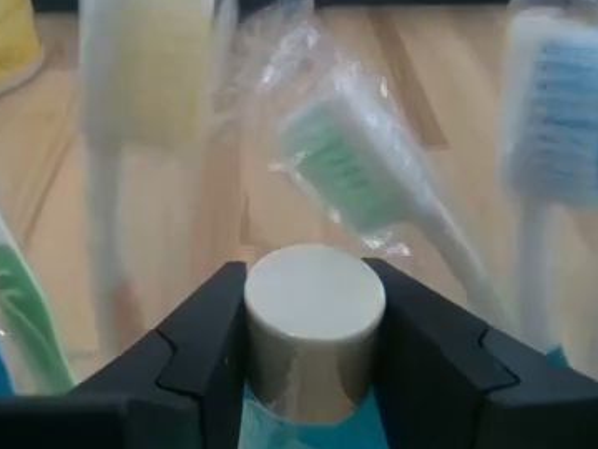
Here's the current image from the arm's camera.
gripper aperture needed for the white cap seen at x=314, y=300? 0.7 in
